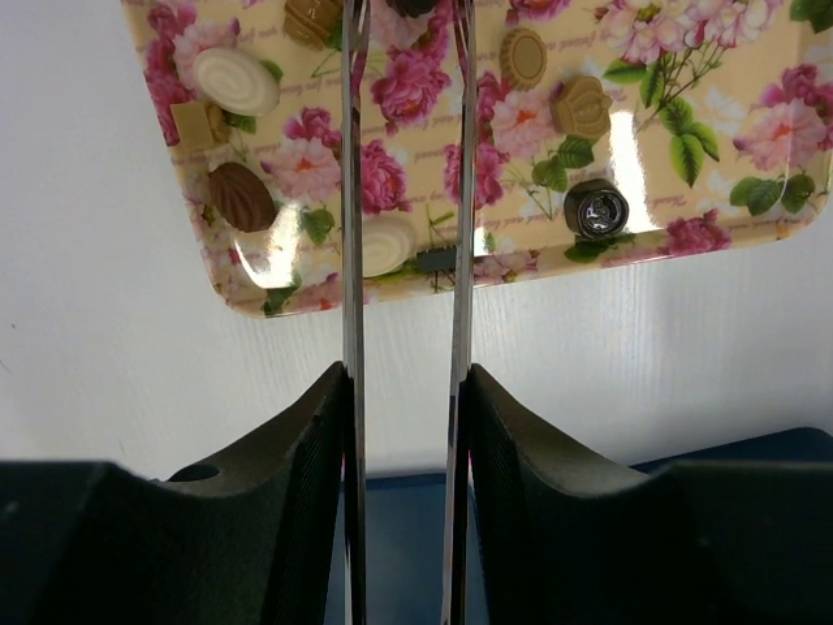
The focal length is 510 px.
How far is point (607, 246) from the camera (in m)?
0.250
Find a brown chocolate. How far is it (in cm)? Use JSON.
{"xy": [241, 198], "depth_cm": 23.9}
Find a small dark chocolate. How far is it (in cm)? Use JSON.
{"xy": [594, 205], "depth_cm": 23.4}
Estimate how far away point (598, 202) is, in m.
0.233
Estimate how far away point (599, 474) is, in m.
0.069
